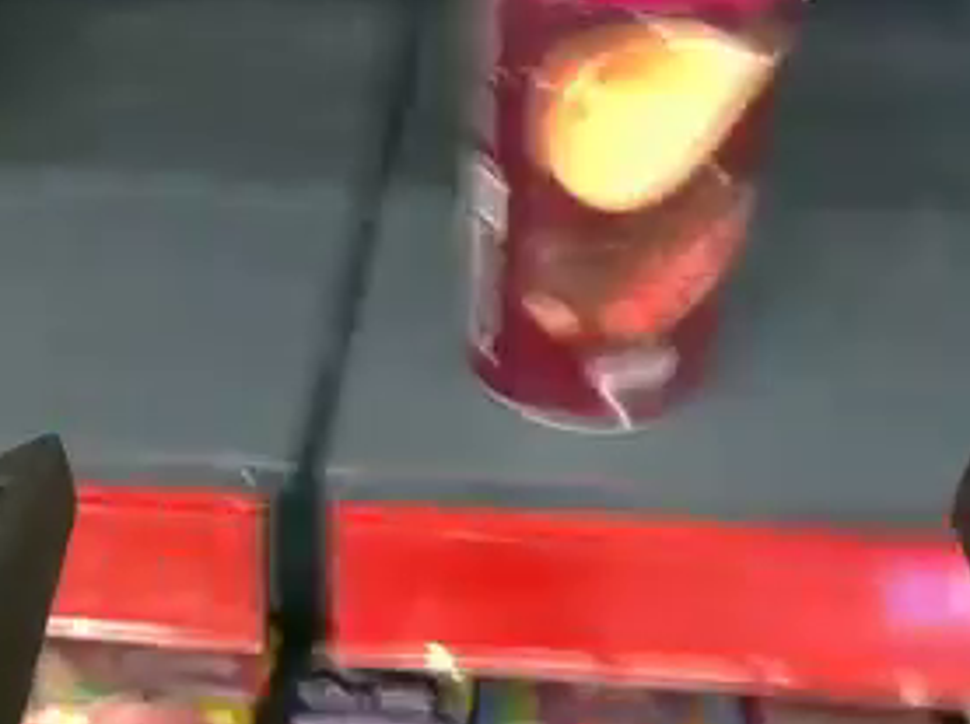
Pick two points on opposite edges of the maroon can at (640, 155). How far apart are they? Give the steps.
True size ≈ 6.2 cm
Endpoints: (471, 151), (758, 158)
Size in the image = sqrt((758 - 471)^2 + (158 - 151)^2) = 287 px
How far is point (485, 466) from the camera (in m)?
0.275
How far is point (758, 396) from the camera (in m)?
0.297
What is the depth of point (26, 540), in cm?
11.3
